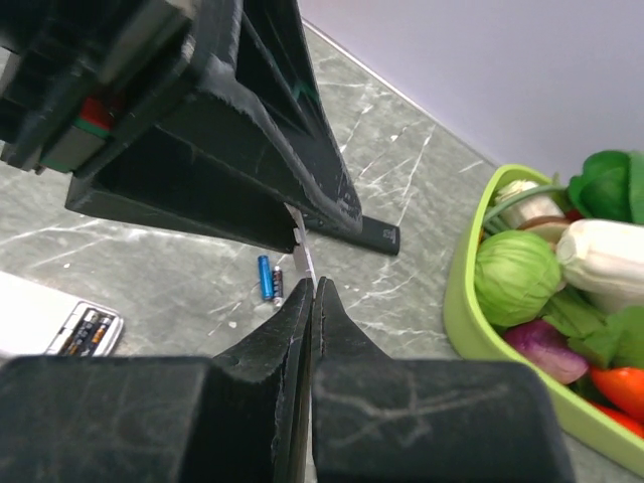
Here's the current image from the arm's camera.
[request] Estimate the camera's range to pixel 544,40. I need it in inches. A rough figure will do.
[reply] Approximately 20 in.
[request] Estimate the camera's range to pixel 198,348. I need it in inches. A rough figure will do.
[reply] Approximately 13 in.
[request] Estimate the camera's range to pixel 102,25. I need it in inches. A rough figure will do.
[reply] Approximately 3 in.
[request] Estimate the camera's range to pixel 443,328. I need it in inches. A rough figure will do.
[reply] Approximately 16 in.
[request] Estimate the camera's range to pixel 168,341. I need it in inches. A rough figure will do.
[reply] Approximately 12 in.
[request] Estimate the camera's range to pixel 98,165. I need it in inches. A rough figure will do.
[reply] Approximately 4 in.
